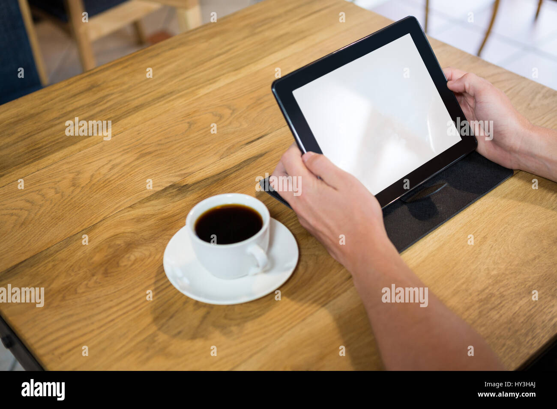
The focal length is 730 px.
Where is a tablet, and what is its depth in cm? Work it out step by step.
Location: (378, 111)
Opposite edges: (280, 78), (475, 146)
Span in the image = √((475 − 280)² + (146 − 78)²) = 207 px
Real span ≈ 25.7 cm
Depth = focal length × real span ÷ span in the image = 730 × 25.7 ÷ 207 = 90.6 cm
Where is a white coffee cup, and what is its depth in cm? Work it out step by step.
Location: (235, 251)
Opposite edges: (208, 198), (250, 274)
Span in the image = √((250 − 208)² + (274 − 198)²) = 87 px
Real span ≈ 9.6 cm
Depth = focal length × real span ÷ span in the image = 730 × 9.6 ÷ 87 = 80.6 cm
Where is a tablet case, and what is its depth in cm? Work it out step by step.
Location: (435, 198)
Opposite edges: (284, 203), (511, 174)
Span in the image = √((511 − 284)² + (203 − 174)²) = 229 px
Real span ≈ 29.1 cm
Depth = focal length × real span ÷ span in the image = 730 × 29.1 ÷ 229 = 92.8 cm
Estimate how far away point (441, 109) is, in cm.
95.1
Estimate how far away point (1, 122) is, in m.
1.084
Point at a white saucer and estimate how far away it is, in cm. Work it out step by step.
Location: (236, 287)
Opposite edges: (167, 276), (297, 261)
Span in the image = √((297 − 167)² + (276 − 261)²) = 131 px
Real span ≈ 15.0 cm
Depth = focal length × real span ÷ span in the image = 730 × 15.0 ÷ 131 = 83.6 cm
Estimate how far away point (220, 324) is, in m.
0.796
